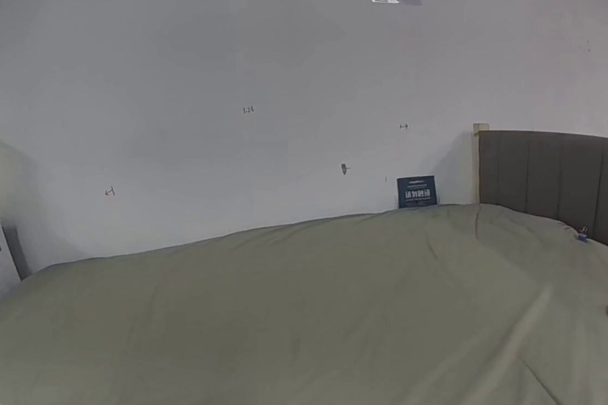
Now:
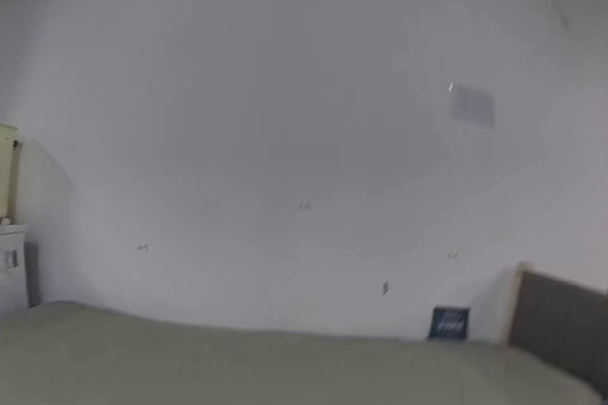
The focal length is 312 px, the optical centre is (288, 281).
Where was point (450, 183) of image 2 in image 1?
[385, 60]
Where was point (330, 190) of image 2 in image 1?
[268, 89]
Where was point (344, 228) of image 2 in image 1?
[289, 121]
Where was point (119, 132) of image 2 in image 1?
[61, 97]
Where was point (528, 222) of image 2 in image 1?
[475, 86]
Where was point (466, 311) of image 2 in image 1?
[430, 178]
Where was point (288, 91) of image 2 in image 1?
[208, 12]
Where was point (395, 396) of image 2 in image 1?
[361, 253]
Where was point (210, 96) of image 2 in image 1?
[136, 38]
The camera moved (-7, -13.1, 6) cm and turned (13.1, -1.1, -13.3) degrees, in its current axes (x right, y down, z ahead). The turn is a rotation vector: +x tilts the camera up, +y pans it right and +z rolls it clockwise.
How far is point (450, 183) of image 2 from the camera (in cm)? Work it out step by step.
In image 1: (385, 60)
Lens distortion: too large to triangulate
Depth ≈ 108.4 cm
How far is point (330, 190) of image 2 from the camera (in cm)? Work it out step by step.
In image 1: (268, 89)
Lens distortion: too large to triangulate
Depth ≈ 111.4 cm
